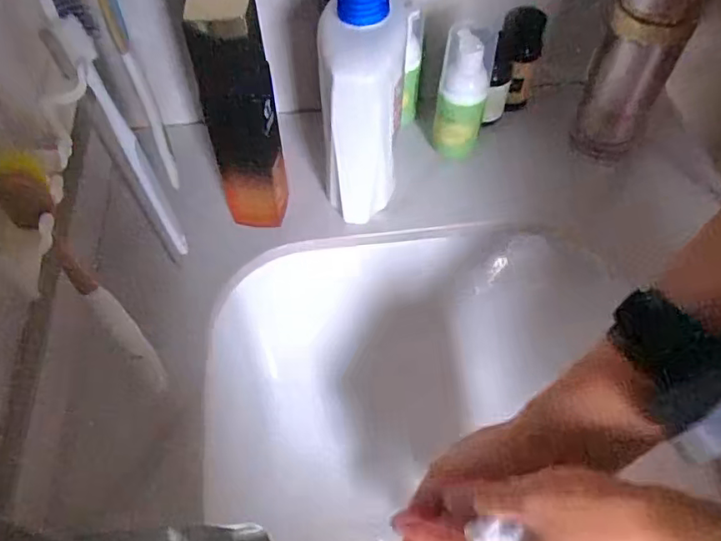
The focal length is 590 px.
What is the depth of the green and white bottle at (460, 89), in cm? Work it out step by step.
Edge pixels: (474, 25), (450, 158)
True size: about 9.8 cm
Size in the image = sqrt((474 - 450)^2 + (158 - 25)^2) = 135 px
Distance from the camera = focal length * true size / size in the image = 590 * 9.8 / 135 = 42.8 cm
